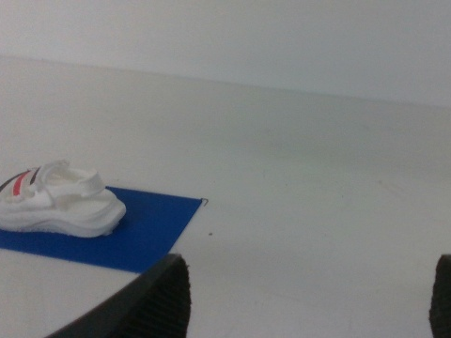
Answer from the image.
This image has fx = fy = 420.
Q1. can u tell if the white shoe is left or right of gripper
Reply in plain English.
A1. Left!

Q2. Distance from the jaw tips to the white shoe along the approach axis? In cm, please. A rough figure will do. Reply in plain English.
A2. Around 22 cm forward.

